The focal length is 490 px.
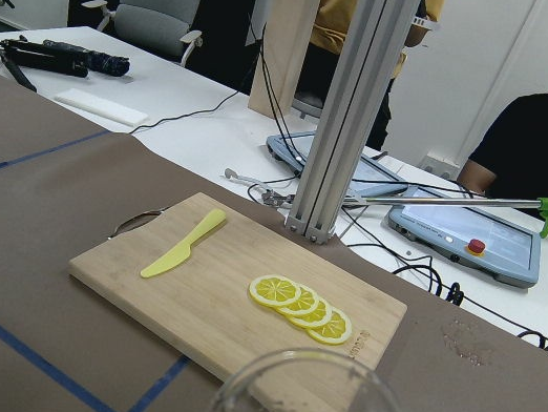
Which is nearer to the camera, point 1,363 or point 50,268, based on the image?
point 1,363

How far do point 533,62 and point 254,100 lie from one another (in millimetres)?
1475

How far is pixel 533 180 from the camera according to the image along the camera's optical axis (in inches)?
53.15

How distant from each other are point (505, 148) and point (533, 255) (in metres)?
0.48

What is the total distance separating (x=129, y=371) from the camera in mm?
444

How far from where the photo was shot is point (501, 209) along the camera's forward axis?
1175 mm

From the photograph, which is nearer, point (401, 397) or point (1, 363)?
point (1, 363)

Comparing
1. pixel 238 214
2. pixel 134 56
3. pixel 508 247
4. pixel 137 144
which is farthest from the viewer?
pixel 134 56

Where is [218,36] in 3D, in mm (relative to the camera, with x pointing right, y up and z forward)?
(-295, 904, 2611)

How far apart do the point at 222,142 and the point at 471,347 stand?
29.51 inches

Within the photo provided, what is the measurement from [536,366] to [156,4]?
250.3 cm

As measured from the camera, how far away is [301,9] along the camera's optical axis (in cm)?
123.8

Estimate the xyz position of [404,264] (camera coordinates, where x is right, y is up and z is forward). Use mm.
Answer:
(243, -109, 908)

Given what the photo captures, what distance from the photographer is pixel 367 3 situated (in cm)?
55.0

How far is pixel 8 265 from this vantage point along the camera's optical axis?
519mm

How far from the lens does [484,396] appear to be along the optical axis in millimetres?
530

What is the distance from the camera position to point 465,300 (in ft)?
2.81

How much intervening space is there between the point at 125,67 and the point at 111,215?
32.93 inches

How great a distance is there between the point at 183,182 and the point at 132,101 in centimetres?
57.8

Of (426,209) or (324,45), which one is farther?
(324,45)

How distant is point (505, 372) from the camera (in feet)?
1.88

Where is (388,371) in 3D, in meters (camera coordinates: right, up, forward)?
(0.125, -0.180, 0.526)

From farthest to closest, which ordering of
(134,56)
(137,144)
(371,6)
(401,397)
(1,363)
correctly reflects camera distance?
(134,56) > (137,144) > (371,6) > (401,397) > (1,363)
